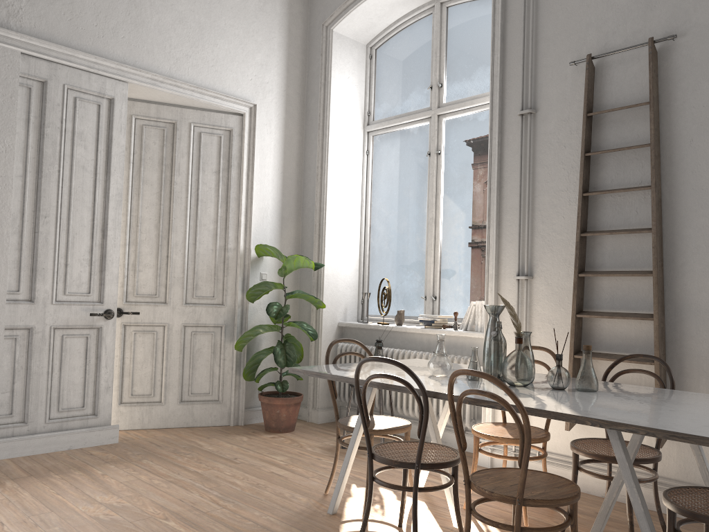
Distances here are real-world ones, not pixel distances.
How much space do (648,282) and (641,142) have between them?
857 millimetres

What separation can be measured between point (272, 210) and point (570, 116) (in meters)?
2.84

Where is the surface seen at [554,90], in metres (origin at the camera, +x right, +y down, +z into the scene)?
(1.37, -1.23, 4.18)

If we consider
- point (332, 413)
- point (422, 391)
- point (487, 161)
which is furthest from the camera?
point (332, 413)

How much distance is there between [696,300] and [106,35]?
4500mm

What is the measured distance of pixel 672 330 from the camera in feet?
11.7

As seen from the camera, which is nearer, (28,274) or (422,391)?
(422,391)

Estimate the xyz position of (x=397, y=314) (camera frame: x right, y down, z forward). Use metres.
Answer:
(0.39, 0.38, 5.47)

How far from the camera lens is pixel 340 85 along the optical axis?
234 inches

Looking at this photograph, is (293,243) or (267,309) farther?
(293,243)

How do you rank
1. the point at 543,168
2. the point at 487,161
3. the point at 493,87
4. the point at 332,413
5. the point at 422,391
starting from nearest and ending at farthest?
the point at 422,391
the point at 543,168
the point at 493,87
the point at 487,161
the point at 332,413

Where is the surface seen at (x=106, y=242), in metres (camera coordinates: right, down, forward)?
(-1.91, -0.22, 4.73)

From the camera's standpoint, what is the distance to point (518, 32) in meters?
4.41

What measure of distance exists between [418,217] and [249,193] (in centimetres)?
156

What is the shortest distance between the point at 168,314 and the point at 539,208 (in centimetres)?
319

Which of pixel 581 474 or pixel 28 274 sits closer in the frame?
pixel 581 474

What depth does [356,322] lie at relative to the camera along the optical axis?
5.91 m

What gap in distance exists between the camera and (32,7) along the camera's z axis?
4.36 m

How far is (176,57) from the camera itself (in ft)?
16.8

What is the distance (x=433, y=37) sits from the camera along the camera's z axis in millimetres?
5620

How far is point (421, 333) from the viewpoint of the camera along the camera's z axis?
17.2ft

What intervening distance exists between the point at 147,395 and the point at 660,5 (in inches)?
187

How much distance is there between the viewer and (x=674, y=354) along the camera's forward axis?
3.55m
